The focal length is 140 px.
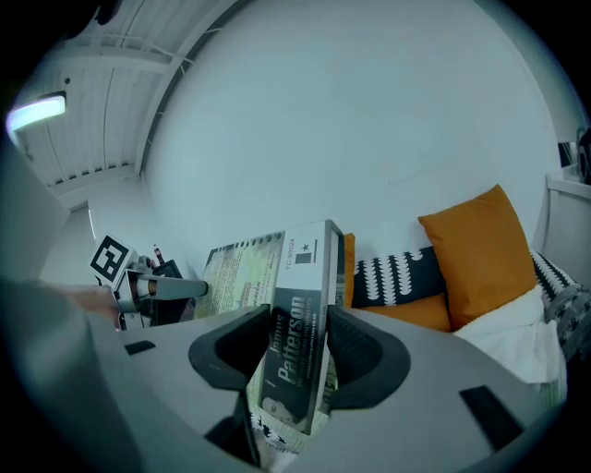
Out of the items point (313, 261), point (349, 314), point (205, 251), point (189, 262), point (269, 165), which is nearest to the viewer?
point (349, 314)

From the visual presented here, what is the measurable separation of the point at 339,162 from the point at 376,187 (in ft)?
0.58

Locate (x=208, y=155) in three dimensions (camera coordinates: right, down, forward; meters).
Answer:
(-0.631, -0.581, 0.795)

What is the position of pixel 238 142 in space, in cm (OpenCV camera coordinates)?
(-33.7, -54.4, 66.7)

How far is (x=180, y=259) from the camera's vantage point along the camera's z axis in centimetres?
161.5

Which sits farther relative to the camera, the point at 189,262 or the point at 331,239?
the point at 189,262

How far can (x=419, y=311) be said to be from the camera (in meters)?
0.37

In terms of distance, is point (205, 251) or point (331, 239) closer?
point (331, 239)

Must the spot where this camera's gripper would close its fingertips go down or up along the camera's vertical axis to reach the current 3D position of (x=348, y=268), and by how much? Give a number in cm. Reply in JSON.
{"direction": "down", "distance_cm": 5.7}

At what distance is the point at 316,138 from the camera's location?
50.7 centimetres

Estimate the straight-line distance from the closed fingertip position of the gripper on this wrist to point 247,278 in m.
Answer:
0.06

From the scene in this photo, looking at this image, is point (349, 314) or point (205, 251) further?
point (205, 251)

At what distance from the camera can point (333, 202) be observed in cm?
57.3

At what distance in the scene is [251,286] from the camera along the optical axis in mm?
137

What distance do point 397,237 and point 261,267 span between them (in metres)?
0.57

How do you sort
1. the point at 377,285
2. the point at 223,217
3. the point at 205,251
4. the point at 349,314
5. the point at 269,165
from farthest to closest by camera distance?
the point at 205,251 > the point at 223,217 > the point at 269,165 > the point at 377,285 > the point at 349,314

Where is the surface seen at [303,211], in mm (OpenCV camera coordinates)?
(26, -127, 646)

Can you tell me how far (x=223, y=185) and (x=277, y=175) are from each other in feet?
1.42

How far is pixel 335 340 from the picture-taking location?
86 mm

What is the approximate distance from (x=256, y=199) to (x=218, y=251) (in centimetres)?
59.1

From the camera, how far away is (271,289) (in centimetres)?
12.2

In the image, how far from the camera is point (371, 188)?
0.49 metres

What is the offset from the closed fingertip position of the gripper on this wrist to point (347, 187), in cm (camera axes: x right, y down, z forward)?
(20.8, -25.6, 42.0)

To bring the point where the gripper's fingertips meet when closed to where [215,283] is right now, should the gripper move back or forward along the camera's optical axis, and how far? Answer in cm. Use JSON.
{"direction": "forward", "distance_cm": 7.5}

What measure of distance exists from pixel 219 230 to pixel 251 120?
77.9cm

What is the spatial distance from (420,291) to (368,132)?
2.109ft

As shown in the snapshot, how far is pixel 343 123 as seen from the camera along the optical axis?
43.9 cm
